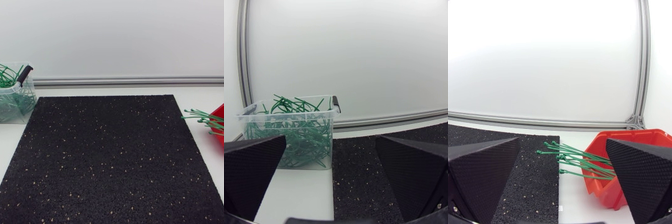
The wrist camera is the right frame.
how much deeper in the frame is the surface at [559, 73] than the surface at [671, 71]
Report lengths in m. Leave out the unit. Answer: 0.212
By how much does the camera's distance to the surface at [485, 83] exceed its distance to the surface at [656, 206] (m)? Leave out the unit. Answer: 0.567
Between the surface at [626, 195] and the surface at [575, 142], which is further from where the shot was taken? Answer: surface at [575, 142]
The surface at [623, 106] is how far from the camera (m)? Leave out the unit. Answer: 0.630
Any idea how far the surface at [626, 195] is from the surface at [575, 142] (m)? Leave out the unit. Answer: 0.456
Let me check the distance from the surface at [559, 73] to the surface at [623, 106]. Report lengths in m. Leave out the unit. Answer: 0.336
